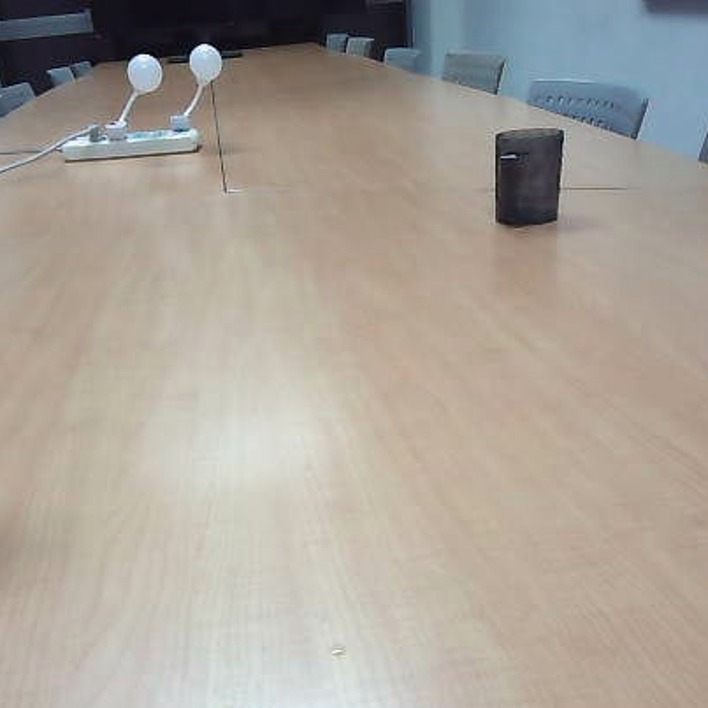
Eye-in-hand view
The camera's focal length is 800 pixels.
required jaw opening for the black thermos cup at (527, 153) ... 0.07 metres
camera-to-white power strip distance ... 1.60 metres
the black thermos cup at (527, 153) longest dimension ... 0.10 metres
the black thermos cup at (527, 153) range from camera ... 0.88 metres
